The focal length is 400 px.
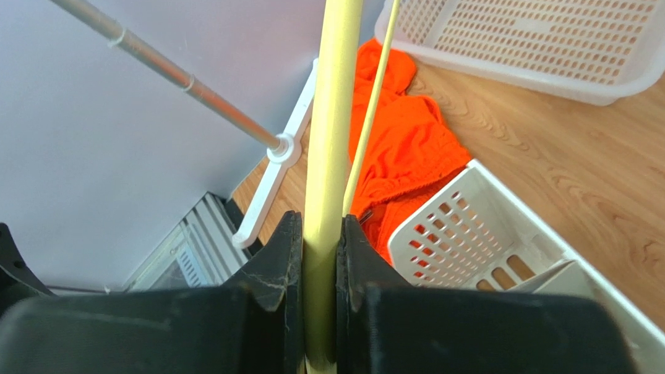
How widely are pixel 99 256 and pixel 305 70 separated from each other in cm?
52.3

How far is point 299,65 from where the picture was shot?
2.365 feet

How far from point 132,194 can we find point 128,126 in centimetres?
14.2

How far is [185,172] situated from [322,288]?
2.250 ft

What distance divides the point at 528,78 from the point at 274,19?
0.398 meters

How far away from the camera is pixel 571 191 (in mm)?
487

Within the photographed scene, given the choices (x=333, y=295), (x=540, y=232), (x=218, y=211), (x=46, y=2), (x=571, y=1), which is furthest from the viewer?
(x=218, y=211)

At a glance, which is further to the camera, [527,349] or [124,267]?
[124,267]

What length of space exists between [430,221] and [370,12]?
0.540 m

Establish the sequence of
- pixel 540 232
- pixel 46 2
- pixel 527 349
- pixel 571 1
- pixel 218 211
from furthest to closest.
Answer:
pixel 218 211
pixel 571 1
pixel 46 2
pixel 540 232
pixel 527 349

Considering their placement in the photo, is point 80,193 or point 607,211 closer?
point 607,211

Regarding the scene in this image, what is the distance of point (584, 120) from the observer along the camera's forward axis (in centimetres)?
50.3

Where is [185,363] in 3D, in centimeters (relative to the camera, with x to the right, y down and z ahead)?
(-1.3, 1.5, 3.4)

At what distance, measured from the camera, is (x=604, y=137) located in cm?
48.7

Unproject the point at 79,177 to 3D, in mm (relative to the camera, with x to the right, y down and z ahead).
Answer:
(-401, -15, 620)

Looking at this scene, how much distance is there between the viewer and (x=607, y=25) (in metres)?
0.519

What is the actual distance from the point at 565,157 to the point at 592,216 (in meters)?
0.080

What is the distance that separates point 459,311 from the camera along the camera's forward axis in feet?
0.111

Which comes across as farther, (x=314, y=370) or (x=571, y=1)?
(x=571, y=1)

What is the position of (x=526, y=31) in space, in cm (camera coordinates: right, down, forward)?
(28.1, -22.7, 57.3)

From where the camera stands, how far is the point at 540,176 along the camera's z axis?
51.0cm

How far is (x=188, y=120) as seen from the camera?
67.0cm

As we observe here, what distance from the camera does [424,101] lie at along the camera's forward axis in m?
0.569
